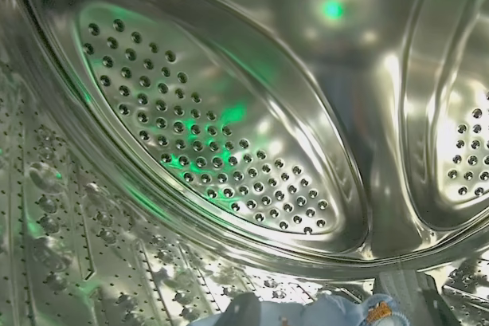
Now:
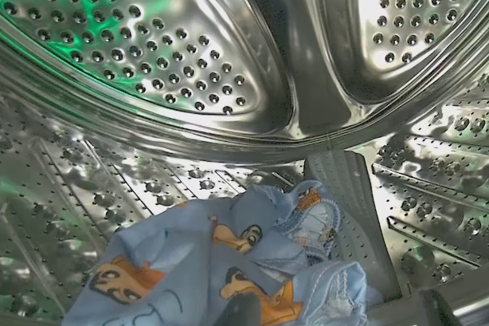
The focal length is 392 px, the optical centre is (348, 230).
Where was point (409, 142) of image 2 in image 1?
[481, 267]
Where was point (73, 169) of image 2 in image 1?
[163, 268]
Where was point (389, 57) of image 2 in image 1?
[462, 191]
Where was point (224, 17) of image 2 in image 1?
[318, 152]
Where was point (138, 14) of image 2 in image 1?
[246, 147]
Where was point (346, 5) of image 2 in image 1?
[426, 147]
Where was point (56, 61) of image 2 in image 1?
[170, 179]
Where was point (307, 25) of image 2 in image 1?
[388, 164]
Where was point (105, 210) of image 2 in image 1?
[182, 308]
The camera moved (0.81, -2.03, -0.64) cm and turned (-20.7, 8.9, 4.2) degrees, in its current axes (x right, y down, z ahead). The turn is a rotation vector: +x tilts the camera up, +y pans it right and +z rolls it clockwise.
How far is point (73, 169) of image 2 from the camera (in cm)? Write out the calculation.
In image 1: (163, 268)
Lens distortion: too large to triangulate
Depth by eye ~ 32.0 cm
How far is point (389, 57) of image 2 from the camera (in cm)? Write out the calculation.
In image 1: (462, 191)
Lens distortion: small
Without the rotation = (462, 191) rotated by (20.7, -8.9, -4.2) degrees = (398, 32)
Disparity in y = 32 - 57 = -25 px
Pixels from centre = 32 - 230 = -198 px
Depth = (focal length * move down - pixels from centre * move ahead) / disparity = (392 * (-2.03) - (-198) * (-0.64)) / (-25) = (-795.76 - 126.72) / (-25) = -922.48 / (-25) = 36.9 cm
